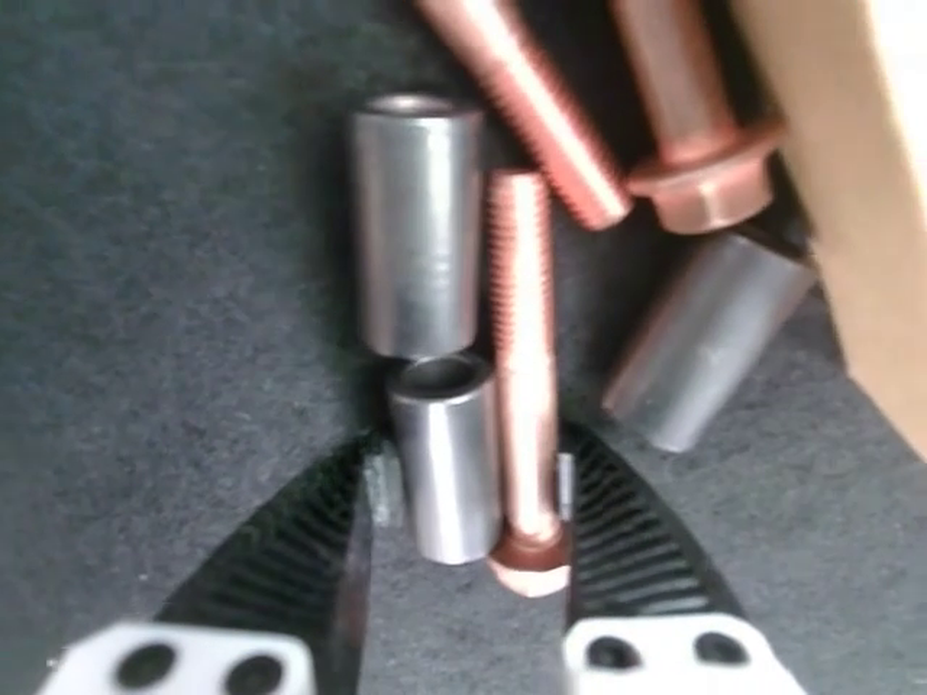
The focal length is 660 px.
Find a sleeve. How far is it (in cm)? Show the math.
Position in the image: (451, 456)
Endpoints: (403, 462), (497, 456)
Apparent size = √((497 - 403)² + (462 - 456)²) = 94 px
Actual size ≈ 1.6 cm
Depth = focal length · actual size / apparent size = 660 · 1.6 / 94 = 11.2 cm
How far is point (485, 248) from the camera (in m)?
0.104
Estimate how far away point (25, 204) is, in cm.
10.2
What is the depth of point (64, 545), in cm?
13.4
